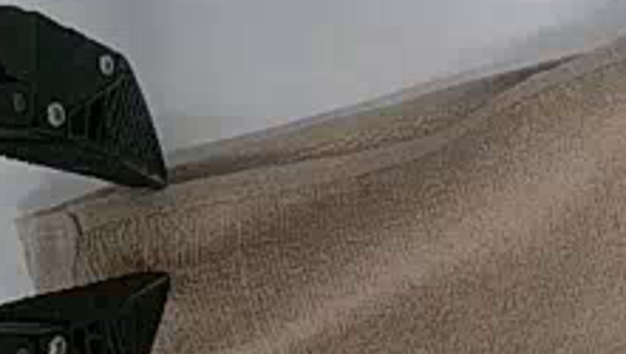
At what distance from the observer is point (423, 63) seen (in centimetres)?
23.3

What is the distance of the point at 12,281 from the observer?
221mm

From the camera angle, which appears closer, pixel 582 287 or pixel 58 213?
pixel 58 213

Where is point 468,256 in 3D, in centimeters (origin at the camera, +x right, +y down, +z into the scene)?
(6.0, 3.1, 23.1)

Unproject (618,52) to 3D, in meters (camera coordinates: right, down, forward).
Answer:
(0.121, -0.050, 0.236)

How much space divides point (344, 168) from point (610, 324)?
0.13 metres

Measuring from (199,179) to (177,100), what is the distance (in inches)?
1.16

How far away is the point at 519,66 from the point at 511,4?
0.02 metres

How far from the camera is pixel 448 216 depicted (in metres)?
0.22

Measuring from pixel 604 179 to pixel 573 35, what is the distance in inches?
2.32

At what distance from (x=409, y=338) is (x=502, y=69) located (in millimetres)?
111

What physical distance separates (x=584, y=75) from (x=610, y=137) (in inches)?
1.03

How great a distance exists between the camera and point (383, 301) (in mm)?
230

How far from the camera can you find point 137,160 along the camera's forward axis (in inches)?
7.43

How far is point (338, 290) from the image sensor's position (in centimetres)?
22.1

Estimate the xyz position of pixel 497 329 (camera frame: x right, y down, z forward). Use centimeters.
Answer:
(7.4, 6.1, 23.6)

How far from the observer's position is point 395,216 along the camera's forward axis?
0.22 meters

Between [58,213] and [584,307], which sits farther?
[584,307]

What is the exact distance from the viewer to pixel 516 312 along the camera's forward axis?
237 millimetres

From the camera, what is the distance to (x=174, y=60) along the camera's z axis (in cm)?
22.3
